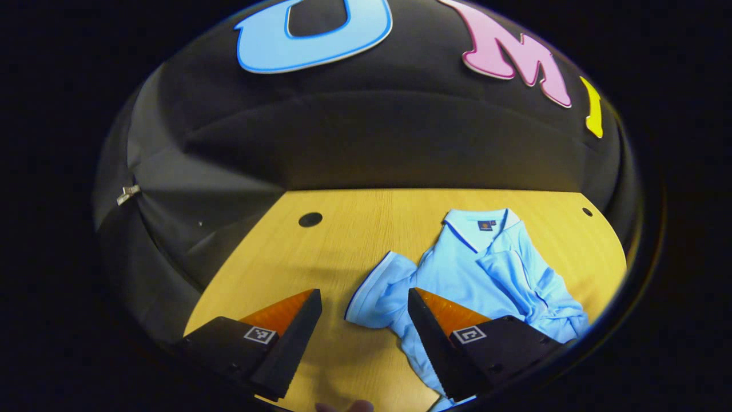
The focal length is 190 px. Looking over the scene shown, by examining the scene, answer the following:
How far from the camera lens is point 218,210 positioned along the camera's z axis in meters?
0.388

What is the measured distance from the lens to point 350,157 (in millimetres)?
375

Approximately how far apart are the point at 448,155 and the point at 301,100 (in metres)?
0.320

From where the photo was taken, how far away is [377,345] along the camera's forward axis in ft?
0.494

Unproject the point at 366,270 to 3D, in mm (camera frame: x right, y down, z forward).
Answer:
(3, 99, 247)

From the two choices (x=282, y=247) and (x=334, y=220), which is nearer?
(x=282, y=247)

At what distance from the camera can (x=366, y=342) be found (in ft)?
0.510

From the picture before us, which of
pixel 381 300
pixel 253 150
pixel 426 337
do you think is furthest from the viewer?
pixel 253 150

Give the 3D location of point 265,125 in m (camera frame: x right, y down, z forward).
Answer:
(-0.204, -0.194, 0.299)

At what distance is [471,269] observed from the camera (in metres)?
0.232

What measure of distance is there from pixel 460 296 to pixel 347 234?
215mm

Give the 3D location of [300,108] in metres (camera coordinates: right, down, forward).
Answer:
(-0.119, -0.214, 0.280)

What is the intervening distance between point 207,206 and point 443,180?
625 millimetres

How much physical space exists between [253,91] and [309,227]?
332 millimetres

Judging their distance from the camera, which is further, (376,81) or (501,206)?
(501,206)

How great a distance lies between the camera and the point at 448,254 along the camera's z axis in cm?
26.0

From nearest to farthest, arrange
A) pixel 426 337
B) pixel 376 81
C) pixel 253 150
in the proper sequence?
pixel 426 337, pixel 376 81, pixel 253 150

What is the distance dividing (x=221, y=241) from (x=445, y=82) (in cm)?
70.7

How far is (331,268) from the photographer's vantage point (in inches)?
9.96

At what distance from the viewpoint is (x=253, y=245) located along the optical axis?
0.298 metres

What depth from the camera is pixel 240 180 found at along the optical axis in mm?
388

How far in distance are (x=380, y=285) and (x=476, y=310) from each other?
0.137 meters
